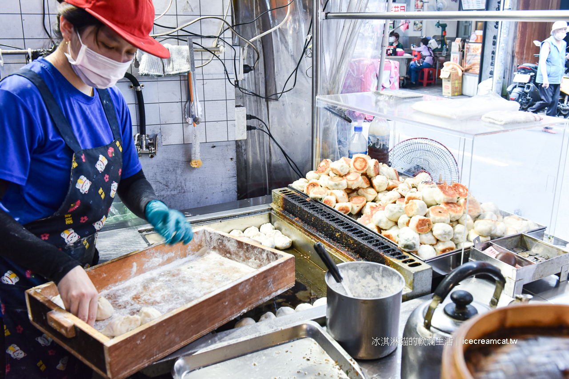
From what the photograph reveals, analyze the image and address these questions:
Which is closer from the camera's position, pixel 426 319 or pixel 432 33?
pixel 426 319

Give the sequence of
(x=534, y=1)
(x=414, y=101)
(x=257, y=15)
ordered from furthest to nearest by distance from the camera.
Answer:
(x=534, y=1) > (x=257, y=15) > (x=414, y=101)

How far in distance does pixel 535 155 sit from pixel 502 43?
9.54 meters

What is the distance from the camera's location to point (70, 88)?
52.9 inches

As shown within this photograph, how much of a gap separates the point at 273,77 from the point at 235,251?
2.26 m

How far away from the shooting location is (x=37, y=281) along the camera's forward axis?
139 centimetres

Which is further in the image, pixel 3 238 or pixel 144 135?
pixel 144 135

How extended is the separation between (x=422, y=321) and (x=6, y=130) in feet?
3.88

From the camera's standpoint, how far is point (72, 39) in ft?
4.23

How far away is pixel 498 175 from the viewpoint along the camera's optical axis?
170 centimetres

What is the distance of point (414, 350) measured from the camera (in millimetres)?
1020

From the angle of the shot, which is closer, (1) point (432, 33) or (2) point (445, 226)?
(2) point (445, 226)

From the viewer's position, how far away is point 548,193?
184cm

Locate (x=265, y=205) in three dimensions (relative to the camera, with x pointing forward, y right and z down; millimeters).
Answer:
(2479, -109, 89)

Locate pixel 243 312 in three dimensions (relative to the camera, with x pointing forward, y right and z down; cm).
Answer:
(136, -13, 39)

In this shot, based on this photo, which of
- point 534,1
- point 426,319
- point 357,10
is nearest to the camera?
point 426,319

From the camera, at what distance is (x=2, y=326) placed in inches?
53.5

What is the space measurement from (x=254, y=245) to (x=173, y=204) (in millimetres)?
1818

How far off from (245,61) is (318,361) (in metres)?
2.72

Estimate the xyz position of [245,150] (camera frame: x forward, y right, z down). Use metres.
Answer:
(3.69, -0.33, -0.33)

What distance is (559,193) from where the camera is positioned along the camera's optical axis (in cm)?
186

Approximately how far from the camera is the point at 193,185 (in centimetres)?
329

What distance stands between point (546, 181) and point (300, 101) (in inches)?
90.3
